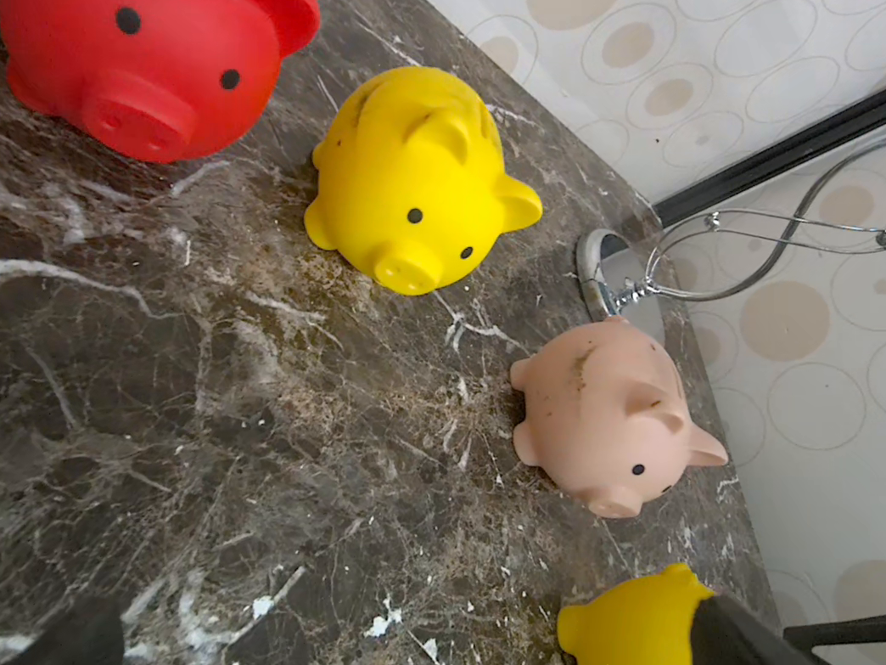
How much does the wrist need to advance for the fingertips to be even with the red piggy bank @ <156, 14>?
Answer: about 142 millimetres
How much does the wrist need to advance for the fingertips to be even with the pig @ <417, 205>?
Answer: about 199 millimetres
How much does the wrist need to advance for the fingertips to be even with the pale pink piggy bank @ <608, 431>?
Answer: about 212 millimetres
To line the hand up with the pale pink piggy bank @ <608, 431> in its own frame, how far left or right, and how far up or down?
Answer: right: 125 millimetres; down: 131 millimetres
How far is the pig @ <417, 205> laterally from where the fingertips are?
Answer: right: 8 millimetres
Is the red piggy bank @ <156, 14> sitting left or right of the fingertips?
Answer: left
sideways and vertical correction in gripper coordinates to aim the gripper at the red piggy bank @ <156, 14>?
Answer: left: 79 millimetres; up: 83 millimetres
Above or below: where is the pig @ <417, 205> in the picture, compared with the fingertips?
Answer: above
